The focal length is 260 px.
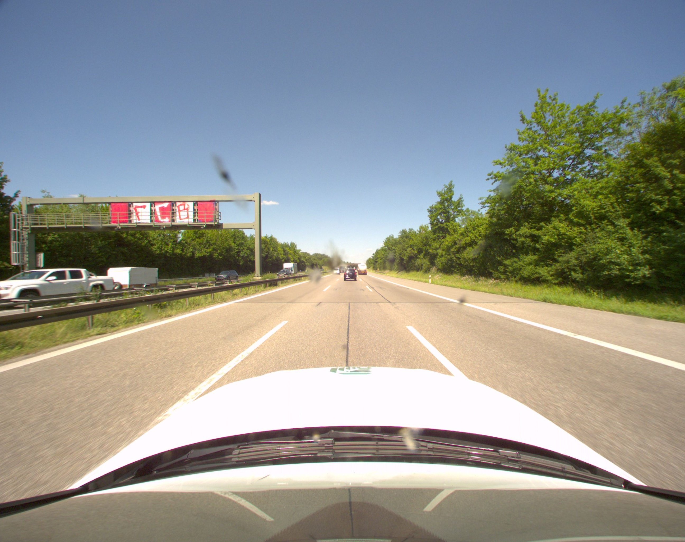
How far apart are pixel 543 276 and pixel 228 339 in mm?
20308

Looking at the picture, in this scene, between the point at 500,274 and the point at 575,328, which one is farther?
the point at 500,274

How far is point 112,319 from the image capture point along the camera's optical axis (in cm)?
762

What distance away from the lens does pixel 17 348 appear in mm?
4849

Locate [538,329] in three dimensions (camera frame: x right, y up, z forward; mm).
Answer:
(4725, -1458, 6333)

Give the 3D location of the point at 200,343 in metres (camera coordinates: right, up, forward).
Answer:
(-3.02, -1.50, 5.27)

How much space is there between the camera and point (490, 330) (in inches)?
245

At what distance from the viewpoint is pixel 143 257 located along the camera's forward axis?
36.3 m

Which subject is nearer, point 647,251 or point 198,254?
point 647,251

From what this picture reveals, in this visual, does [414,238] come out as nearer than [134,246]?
No

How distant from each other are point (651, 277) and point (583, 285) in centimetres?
398

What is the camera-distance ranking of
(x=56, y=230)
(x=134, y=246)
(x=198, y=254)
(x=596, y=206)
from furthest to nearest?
(x=198, y=254) → (x=134, y=246) → (x=56, y=230) → (x=596, y=206)

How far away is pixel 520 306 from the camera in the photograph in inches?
403

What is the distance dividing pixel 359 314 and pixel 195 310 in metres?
6.22

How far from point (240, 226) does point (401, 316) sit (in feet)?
62.7

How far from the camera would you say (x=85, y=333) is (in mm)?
6077

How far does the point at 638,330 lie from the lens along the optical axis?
6.10m

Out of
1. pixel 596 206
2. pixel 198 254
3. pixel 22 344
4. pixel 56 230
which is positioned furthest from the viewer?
pixel 198 254

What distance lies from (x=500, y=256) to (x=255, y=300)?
21.5m

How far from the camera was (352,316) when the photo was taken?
8164 millimetres

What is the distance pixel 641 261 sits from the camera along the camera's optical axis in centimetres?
1153

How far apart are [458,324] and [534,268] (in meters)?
16.1

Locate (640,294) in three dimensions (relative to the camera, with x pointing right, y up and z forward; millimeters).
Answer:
(13679, -1131, 11942)
